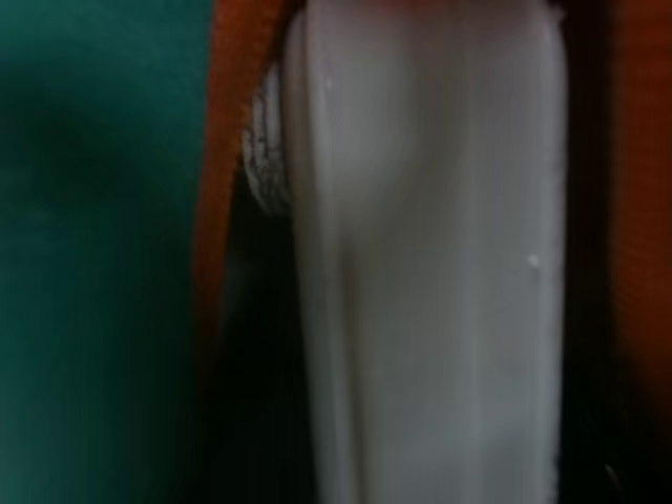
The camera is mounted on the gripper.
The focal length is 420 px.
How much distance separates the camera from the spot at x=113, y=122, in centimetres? 5.9 centimetres
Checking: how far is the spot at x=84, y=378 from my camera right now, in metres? 0.059 metres
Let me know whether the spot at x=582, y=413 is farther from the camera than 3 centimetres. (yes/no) Yes
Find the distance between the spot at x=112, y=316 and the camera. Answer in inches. 2.3 inches
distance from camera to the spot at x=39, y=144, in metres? 0.052 metres
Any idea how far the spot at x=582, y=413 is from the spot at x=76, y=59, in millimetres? 87 millimetres
